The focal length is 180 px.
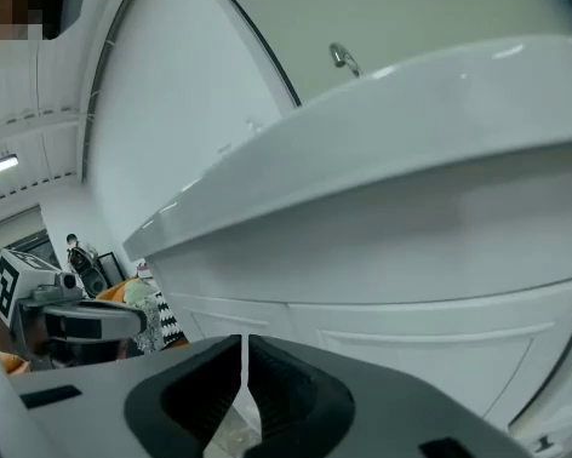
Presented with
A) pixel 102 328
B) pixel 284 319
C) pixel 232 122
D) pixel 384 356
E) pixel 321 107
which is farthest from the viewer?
pixel 232 122

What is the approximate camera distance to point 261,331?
20.5 centimetres

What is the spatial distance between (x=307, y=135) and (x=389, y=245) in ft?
0.267

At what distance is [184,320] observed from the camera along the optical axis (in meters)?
0.332

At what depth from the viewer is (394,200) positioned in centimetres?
10.2

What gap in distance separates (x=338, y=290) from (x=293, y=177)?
0.095m

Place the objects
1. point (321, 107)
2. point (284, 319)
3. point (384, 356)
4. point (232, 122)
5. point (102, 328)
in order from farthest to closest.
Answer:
point (232, 122) → point (284, 319) → point (384, 356) → point (102, 328) → point (321, 107)

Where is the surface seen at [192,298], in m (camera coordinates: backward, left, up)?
(-0.271, 0.158, -0.120)

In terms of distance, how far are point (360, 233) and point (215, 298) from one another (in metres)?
0.207

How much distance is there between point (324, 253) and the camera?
13.4 centimetres

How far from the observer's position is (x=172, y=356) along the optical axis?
0.206 ft

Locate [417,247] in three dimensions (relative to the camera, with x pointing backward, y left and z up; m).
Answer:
(-0.104, -0.081, -0.010)

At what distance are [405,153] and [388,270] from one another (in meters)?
0.078

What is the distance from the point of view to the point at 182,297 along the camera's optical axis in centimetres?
29.2

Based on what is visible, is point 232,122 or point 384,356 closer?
point 384,356

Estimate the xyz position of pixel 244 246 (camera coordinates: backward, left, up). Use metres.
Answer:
(-0.169, 0.039, -0.017)

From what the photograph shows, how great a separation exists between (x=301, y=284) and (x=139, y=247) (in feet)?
0.814

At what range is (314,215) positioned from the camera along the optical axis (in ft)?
0.418

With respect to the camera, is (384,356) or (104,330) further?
(384,356)

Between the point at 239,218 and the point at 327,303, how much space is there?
0.331ft

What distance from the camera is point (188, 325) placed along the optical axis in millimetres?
329

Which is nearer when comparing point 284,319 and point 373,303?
point 373,303

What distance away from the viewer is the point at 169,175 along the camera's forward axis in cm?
92.4
